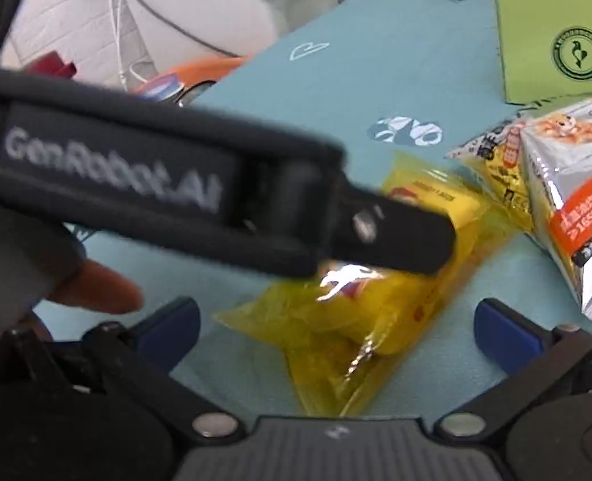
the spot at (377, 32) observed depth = 41.8 cm
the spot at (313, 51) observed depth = 42.6 cm
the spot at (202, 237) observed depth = 5.9 cm
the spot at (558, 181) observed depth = 13.1 cm
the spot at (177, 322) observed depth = 11.4 cm
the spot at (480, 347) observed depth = 13.3 cm
